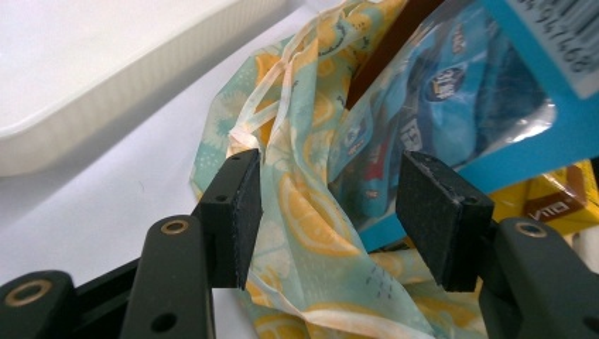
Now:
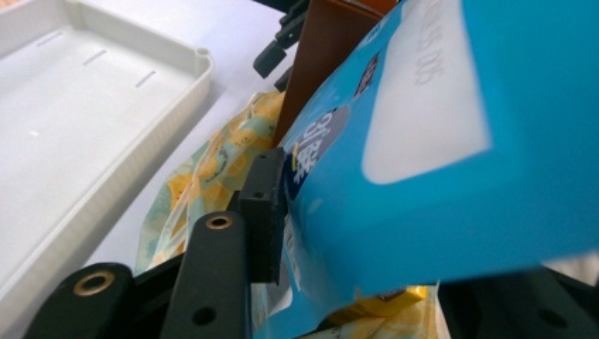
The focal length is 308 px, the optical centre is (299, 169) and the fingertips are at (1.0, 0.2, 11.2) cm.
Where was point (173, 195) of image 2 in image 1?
[261, 71]
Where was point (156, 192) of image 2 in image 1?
[235, 68]
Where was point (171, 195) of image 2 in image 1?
[259, 70]
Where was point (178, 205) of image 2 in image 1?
[267, 81]
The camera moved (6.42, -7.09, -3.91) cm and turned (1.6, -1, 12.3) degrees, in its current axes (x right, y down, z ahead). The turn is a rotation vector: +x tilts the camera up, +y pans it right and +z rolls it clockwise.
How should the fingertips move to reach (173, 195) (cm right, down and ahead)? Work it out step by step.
In image 1: (261, 71)
Lens distortion: small
With the camera's turn undone = (261, 71) rotated by (-1.6, 1, -12.3) degrees = (248, 90)
Parallax in y = 90 - 195 = -105 px
Pixels from centre = 90 - 169 = -79 px
Depth = (focal length * move down - pixels from centre * move ahead) / parallax = (308 * (-7.09) - (-79) * (-3.91)) / (-105) = (-2183.72 - 308.89) / (-105) = -2492.61 / (-105) = 23.7 cm
Right of the camera = (x - centre x) * depth / focal length = (173 - 299) * 23.7 / 308 = -9.7 cm
Down from the camera = (y - centre y) * depth / focal length = (195 - 169) * 23.7 / 308 = 2.0 cm
Offset = (right, down, depth) - fingertips = (-9.7, 2.0, 23.7) - (1.0, 0.2, 11.2) = (-10.7, 1.8, 12.5) cm
Between the fingers? no
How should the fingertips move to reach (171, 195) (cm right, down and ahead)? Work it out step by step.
In image 1: (259, 70)
Lens distortion: small
With the camera's turn undone = (259, 70) rotated by (-1.6, 1, -12.3) degrees = (246, 90)
Parallax in y = 90 - 195 = -105 px
Pixels from centre = 90 - 169 = -79 px
Depth = (focal length * move down - pixels from centre * move ahead) / parallax = (308 * (-7.09) - (-79) * (-3.91)) / (-105) = (-2183.72 - 308.89) / (-105) = -2492.61 / (-105) = 23.7 cm
Right of the camera = (x - centre x) * depth / focal length = (171 - 299) * 23.7 / 308 = -9.8 cm
Down from the camera = (y - centre y) * depth / focal length = (195 - 169) * 23.7 / 308 = 2.0 cm
Offset = (right, down, depth) - fingertips = (-9.8, 2.0, 23.7) - (1.0, 0.2, 11.2) = (-10.8, 1.8, 12.5) cm
Between the fingers? no
